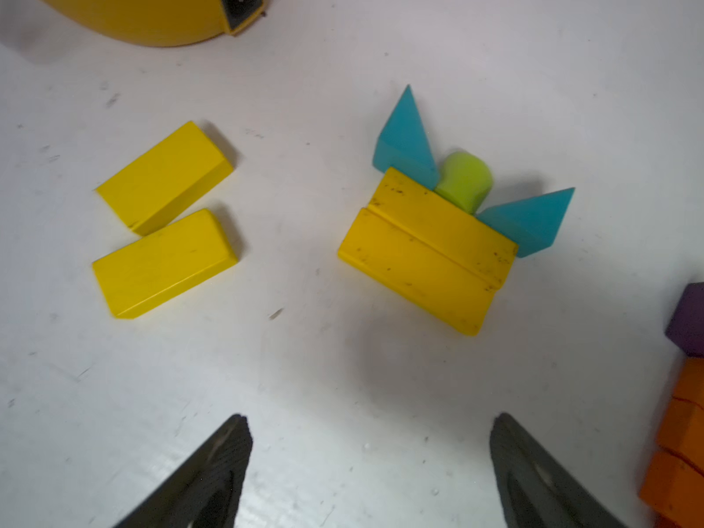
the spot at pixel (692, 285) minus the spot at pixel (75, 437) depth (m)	0.032
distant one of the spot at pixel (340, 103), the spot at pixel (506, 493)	spot at pixel (340, 103)
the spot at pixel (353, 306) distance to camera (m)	0.174
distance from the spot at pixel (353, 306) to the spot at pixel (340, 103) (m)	0.126
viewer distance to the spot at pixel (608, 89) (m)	0.218
